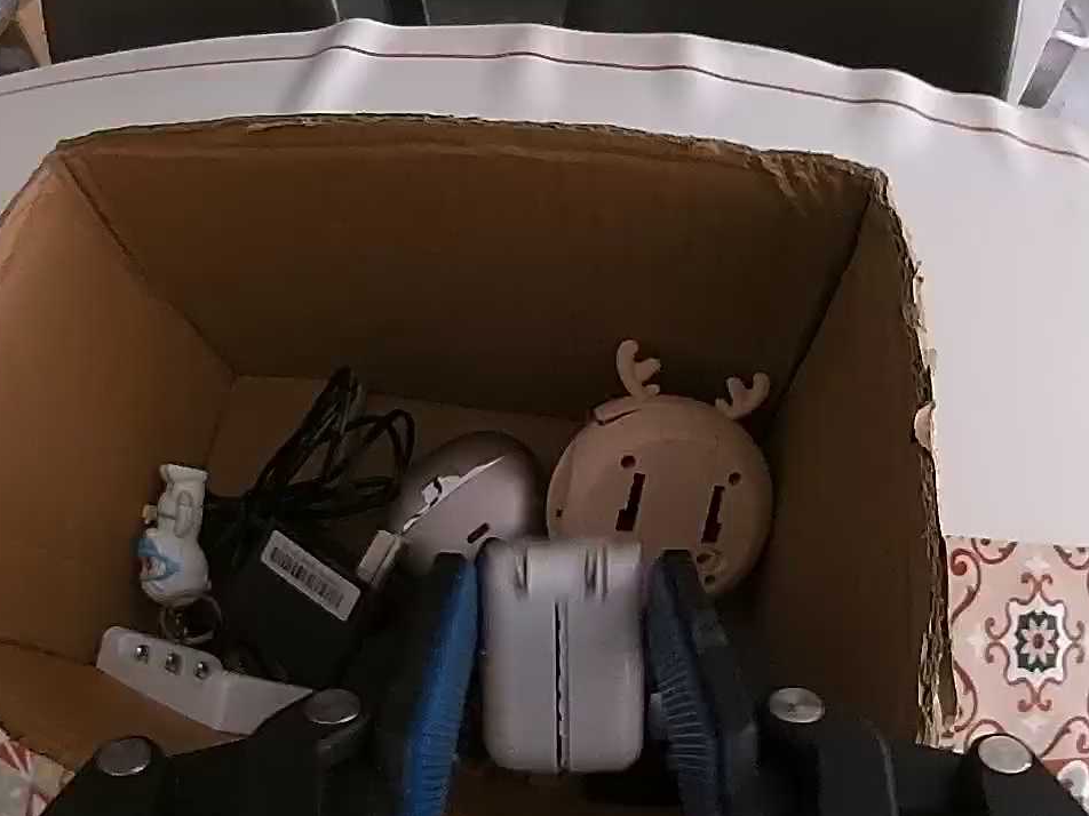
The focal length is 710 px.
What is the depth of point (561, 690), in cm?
10.4
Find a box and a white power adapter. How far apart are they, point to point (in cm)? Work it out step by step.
Box: at (165, 294), depth ≈ 23.3 cm
White power adapter: at (559, 604), depth ≈ 10.6 cm
Offset across the image ≈ 16.3 cm
Depth offset = 23.3 - 10.6 = 12.7 cm
Straight-line distance = sqrt(offset across the image^2 + depth offset^2) = sqrt(16.3^2 + 12.7^2) = 20.7 cm
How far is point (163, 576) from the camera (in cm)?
21.3
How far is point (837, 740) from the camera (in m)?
0.069
